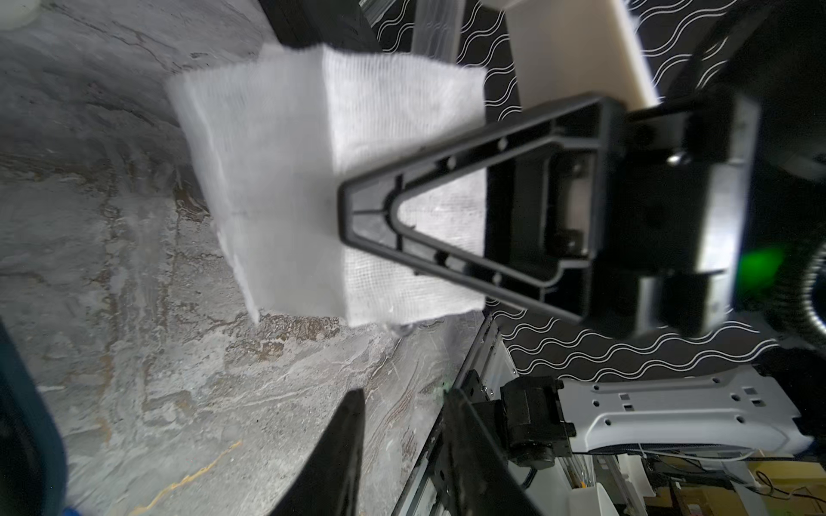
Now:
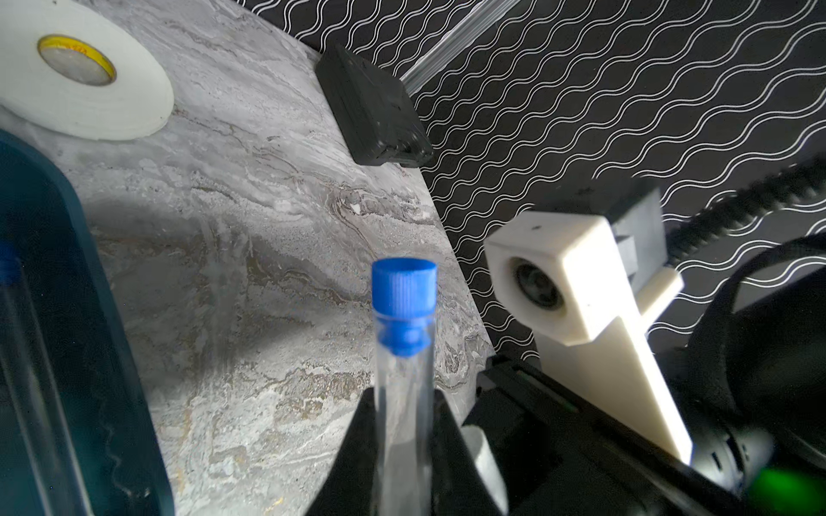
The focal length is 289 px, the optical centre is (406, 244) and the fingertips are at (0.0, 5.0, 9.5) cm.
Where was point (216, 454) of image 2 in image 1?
[151, 401]
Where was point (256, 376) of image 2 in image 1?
[197, 318]
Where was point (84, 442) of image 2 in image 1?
out of view
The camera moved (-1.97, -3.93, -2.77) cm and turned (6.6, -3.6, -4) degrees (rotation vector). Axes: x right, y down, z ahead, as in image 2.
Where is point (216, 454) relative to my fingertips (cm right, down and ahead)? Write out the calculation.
In image 1: (151, 401)
Lens distortion: small
Without the rotation = (151, 401) rotated by (-6.6, 3.6, 4) degrees = (155, 418)
Parallax in x = 155 - 216 = -61 px
Pixels from centre = 155 - 406 = -251 px
Depth = (focal length * move right - pixels from centre * move ahead) / parallax = (289 * (-1.97) - (-251) * (-2.77)) / (-61) = (-569.33 - 695.27) / (-61) = -1264.6 / (-61) = 20.7 cm
Right of the camera ~ -13.6 cm
Down from the camera ~ 14.1 cm
From the fingertips = (right, down, depth) - fingertips = (-13.6, 14.1, 20.7) - (0.0, 5.0, 9.5) = (-13.6, 9.1, 11.2) cm
Is that point where the fingertips would close? no
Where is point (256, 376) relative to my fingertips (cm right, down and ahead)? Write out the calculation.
In image 1: (197, 318)
Lens distortion: small
Without the rotation = (197, 318) rotated by (-6.6, 3.6, 4) degrees = (212, 336)
Parallax in x = 212 - 256 = -44 px
Pixels from centre = 212 - 406 = -194 px
Depth = (focal length * move right - pixels from centre * move ahead) / parallax = (289 * (-1.97) - (-194) * (-2.77)) / (-44) = (-569.33 - 537.38) / (-44) = -1106.71 / (-44) = 25.2 cm
Right of the camera ~ -13.1 cm
Down from the camera ~ 10.8 cm
From the fingertips = (right, down, depth) - fingertips = (-13.1, 10.8, 25.2) - (0.0, 5.0, 9.5) = (-13.1, 5.8, 15.7) cm
Is that point where the fingertips would close? no
